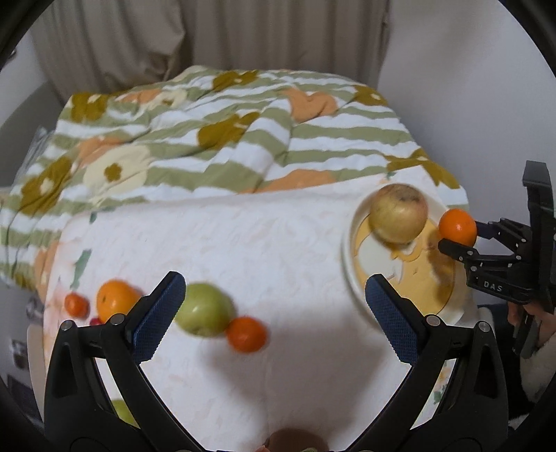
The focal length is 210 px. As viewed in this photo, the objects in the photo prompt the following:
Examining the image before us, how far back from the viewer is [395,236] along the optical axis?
207mm

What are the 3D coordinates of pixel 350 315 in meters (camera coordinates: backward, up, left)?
(-0.200, -0.109, -0.078)

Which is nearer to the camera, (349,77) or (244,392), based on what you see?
(244,392)

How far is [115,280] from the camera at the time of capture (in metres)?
0.173

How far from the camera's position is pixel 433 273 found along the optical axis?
0.215 m

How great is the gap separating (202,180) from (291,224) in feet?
0.962

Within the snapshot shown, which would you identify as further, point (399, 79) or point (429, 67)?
point (399, 79)

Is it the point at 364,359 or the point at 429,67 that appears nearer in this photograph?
the point at 364,359

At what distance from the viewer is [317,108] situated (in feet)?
2.348

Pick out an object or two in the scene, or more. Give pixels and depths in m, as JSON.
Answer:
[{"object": "plate", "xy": [351, 243], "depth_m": 0.221}]

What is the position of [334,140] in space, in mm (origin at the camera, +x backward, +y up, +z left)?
(-651, 235, -187)

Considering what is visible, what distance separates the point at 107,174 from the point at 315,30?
122.8 cm

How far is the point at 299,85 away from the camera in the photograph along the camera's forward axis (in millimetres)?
857

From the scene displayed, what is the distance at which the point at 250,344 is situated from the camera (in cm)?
16.1

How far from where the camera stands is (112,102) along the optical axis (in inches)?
25.08

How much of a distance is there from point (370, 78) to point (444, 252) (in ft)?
4.104

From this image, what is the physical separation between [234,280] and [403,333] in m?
0.185

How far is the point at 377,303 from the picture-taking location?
9.1cm
